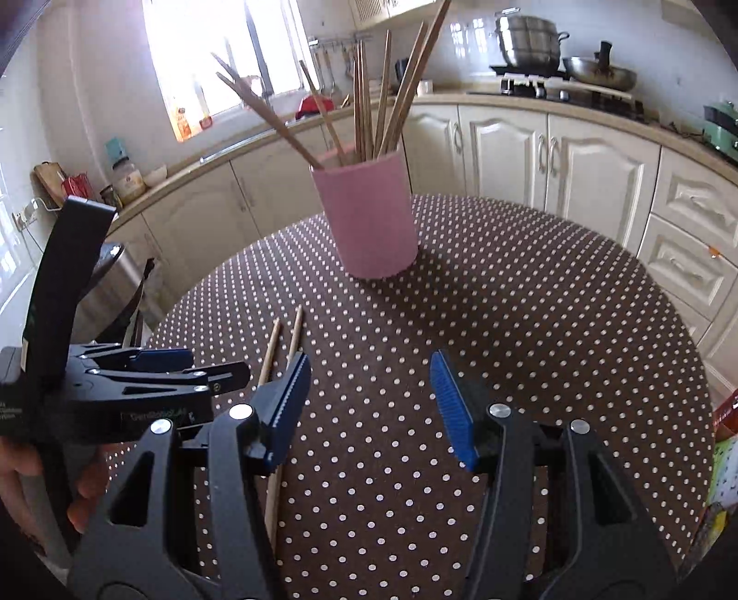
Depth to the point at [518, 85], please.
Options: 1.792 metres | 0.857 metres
0.857 metres

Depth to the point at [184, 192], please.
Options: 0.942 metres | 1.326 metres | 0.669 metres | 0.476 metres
0.942 metres

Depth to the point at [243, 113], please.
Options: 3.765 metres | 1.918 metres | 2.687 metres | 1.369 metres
1.369 metres

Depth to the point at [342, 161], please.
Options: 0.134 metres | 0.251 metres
0.251 metres

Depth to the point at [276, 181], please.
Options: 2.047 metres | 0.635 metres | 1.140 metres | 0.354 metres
1.140 metres

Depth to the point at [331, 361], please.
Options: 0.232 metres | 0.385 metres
0.232 metres

